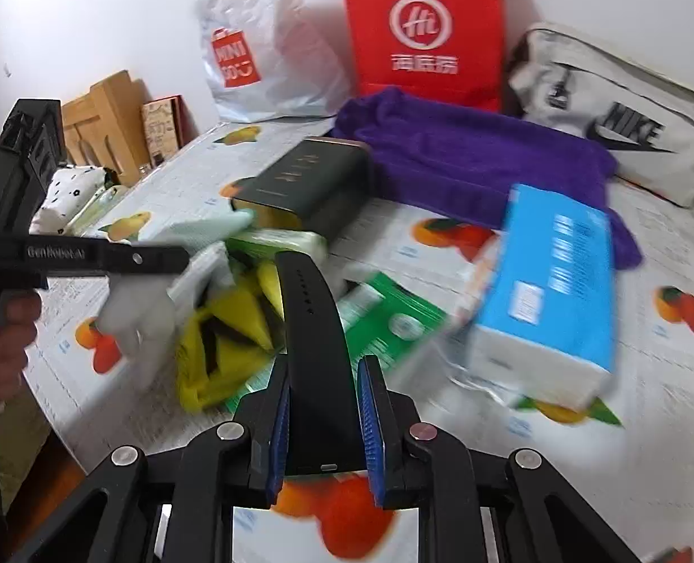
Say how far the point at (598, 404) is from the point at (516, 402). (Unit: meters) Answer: 0.066
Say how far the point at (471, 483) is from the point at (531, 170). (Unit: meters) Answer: 0.404
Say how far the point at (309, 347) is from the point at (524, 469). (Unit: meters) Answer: 0.085
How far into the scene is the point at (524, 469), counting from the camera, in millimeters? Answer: 65
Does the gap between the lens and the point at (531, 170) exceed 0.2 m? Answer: yes
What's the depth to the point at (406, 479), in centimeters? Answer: 6.9
